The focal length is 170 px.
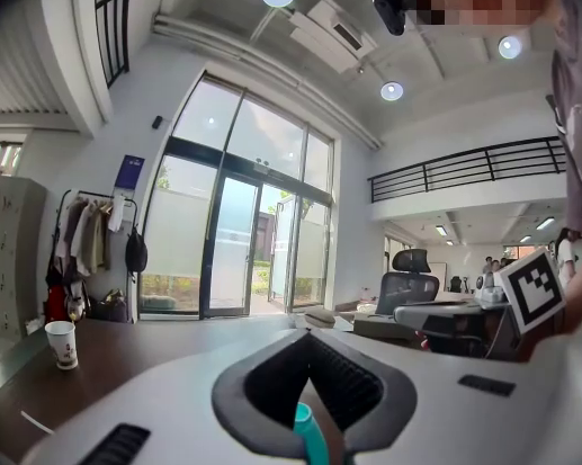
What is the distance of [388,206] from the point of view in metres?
3.680

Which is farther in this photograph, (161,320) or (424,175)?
(424,175)

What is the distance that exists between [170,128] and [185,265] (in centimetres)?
200.6

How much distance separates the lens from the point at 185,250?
88.73 inches

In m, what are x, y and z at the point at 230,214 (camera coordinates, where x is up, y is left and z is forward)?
(0.293, 0.972, 2.661)

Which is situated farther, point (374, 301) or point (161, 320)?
point (374, 301)

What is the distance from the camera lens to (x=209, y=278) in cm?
235.2

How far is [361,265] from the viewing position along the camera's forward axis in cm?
385.4

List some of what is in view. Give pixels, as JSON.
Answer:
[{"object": "container", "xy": [310, 449]}]

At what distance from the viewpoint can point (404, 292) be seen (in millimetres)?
1060

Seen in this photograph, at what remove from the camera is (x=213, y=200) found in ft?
8.144

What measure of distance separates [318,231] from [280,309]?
1.783m

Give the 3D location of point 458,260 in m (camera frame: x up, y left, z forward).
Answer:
(-0.926, -5.976, 4.412)

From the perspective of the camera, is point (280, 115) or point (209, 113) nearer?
point (209, 113)

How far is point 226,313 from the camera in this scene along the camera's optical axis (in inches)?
95.31

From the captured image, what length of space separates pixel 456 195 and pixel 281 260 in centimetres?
377.0

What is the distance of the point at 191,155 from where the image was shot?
2348mm

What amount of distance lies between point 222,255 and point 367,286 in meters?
3.457
